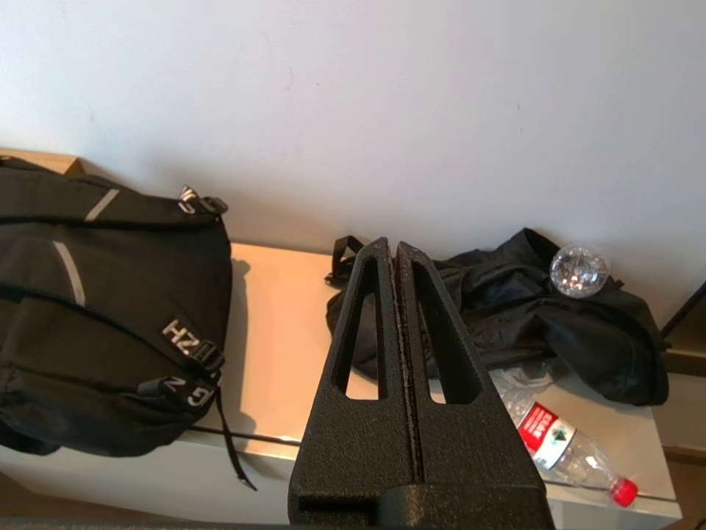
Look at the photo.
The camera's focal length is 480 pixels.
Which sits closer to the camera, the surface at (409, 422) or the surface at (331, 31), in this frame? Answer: The surface at (409, 422), it seems.
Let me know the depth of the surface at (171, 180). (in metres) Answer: The surface at (171, 180) sits about 0.754m away.
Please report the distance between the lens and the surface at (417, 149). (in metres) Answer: Around 0.651m.
